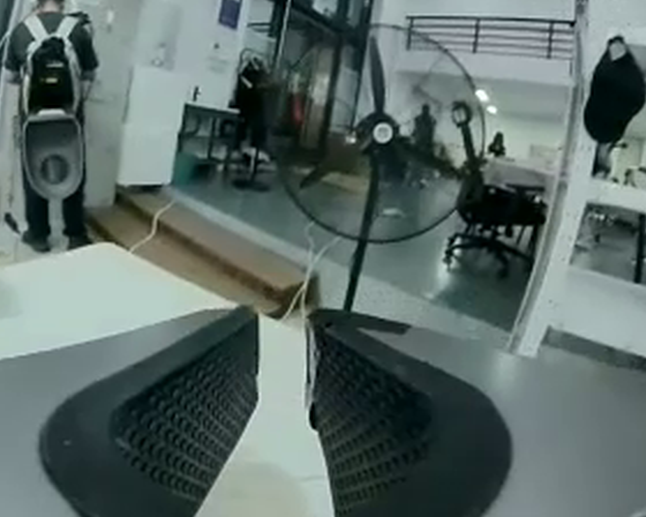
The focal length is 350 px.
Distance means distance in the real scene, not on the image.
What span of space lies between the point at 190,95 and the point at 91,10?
1362 millimetres

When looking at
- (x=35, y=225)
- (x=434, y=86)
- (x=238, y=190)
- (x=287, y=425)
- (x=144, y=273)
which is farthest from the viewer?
(x=238, y=190)

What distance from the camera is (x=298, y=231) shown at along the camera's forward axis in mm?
2465

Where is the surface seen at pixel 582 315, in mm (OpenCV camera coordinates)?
(745, 206, 945)

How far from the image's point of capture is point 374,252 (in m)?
2.35

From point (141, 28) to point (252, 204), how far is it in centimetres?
179.8

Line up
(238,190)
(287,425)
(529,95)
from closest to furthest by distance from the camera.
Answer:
(287,425) < (238,190) < (529,95)

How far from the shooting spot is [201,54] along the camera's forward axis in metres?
2.96

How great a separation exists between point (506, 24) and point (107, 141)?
6821mm

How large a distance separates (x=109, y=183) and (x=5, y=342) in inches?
102.33

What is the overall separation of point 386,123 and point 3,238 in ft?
7.56

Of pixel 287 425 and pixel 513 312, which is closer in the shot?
pixel 287 425

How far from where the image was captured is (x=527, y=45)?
201.81 inches

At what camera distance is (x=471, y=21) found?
5.41m

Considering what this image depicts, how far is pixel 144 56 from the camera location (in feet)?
7.64

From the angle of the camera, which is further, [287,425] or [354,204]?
[354,204]

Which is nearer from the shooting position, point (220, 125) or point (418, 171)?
point (418, 171)

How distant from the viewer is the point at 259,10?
12.059 feet

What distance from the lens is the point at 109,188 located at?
245.4 centimetres

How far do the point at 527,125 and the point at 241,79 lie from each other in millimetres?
5047

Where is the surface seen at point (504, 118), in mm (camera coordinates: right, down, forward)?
(3385, -2334, 5708)

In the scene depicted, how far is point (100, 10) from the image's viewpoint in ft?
5.79

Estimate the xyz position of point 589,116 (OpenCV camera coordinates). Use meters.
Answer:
(0.689, -0.305, 0.732)
